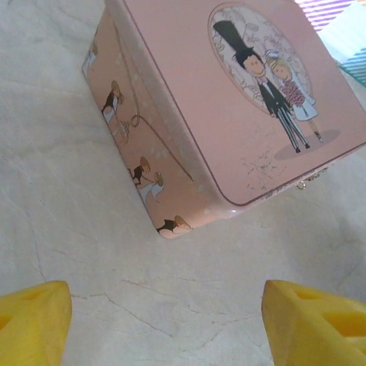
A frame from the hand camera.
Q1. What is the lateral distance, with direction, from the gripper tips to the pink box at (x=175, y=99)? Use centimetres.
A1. 0.7 right

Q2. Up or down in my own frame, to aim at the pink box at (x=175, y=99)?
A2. up

